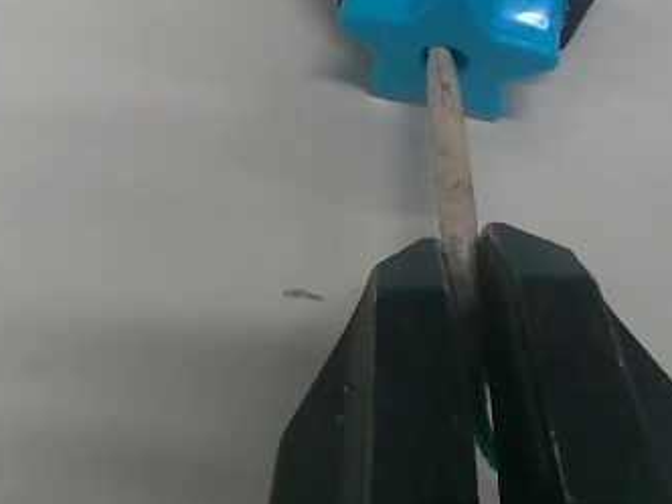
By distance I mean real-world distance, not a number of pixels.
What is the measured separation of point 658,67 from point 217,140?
3.04 inches

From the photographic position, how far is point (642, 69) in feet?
0.438

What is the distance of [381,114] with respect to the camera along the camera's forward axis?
13.0cm

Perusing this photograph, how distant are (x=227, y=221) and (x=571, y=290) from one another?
64mm

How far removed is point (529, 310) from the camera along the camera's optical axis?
0.241ft

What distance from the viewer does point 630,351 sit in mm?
70

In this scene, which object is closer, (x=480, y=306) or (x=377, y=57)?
(x=480, y=306)

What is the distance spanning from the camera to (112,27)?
0.135 metres

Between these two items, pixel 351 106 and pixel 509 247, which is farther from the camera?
pixel 351 106

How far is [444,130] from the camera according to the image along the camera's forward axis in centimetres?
11.2

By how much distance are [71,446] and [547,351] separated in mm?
73

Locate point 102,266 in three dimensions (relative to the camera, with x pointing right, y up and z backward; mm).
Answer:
(-35, -2, -123)

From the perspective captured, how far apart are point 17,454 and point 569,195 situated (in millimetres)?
90

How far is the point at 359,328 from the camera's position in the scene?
7.5cm

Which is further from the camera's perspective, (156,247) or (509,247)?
(156,247)

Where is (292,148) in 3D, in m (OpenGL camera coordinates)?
(-0.007, 0.017, -0.128)

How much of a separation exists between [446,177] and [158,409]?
52 mm

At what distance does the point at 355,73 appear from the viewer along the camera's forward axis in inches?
5.21

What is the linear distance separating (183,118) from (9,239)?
0.032 metres

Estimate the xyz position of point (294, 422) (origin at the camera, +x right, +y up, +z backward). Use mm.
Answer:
(-4, -15, -71)

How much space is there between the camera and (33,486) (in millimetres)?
113
